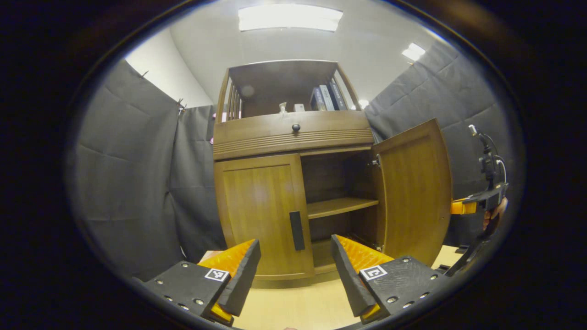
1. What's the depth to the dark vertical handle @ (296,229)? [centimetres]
43.6 centimetres
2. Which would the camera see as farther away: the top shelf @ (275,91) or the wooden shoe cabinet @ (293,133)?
The top shelf
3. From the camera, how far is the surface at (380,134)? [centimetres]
140.8 centimetres
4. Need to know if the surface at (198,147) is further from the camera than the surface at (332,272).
Yes
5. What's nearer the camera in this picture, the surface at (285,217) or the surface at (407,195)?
The surface at (407,195)
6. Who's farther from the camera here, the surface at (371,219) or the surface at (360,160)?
The surface at (360,160)
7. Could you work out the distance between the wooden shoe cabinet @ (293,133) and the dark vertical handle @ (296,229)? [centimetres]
39.0 centimetres
